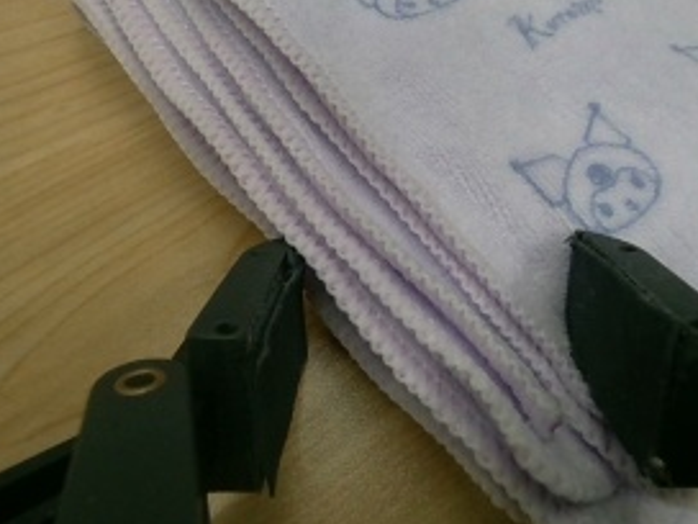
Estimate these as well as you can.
What's the distance to point (160, 386) from the camera position? The camera is 64 millimeters from point (160, 386).
How far is point (263, 502) from me, looking through this camera? Approximately 95 millimeters.
What's the camera depth reading for point (460, 358)? Somewhere near 82 millimeters.
Estimate the true distance between the stacked towel at (553, 93) and point (496, 222). That's roughly 29 millimeters.
What depth would a depth sensor at the camera report for the stacked towel at (553, 93)? It's about 99 millimeters away.
Please report the distance between the lens and point (496, 222). That's 89 millimeters.
